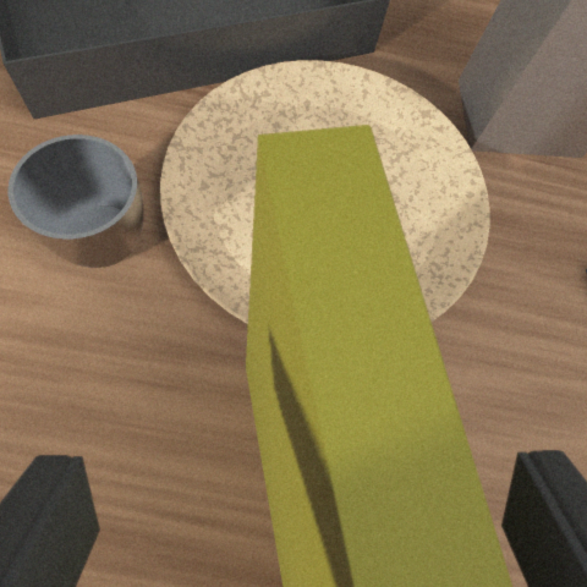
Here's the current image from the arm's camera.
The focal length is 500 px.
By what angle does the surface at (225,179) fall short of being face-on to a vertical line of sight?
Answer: approximately 0°
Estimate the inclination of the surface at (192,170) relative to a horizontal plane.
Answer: approximately 23°
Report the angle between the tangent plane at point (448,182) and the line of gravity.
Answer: approximately 67°
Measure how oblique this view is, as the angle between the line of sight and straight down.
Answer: approximately 22°
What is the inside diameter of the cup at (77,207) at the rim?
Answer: approximately 55 millimetres
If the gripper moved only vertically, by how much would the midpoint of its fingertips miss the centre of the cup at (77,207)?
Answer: approximately 173 millimetres
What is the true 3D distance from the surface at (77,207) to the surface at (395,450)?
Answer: approximately 273 millimetres
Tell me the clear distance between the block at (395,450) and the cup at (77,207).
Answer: approximately 86 millimetres
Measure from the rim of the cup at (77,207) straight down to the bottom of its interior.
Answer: approximately 51 millimetres
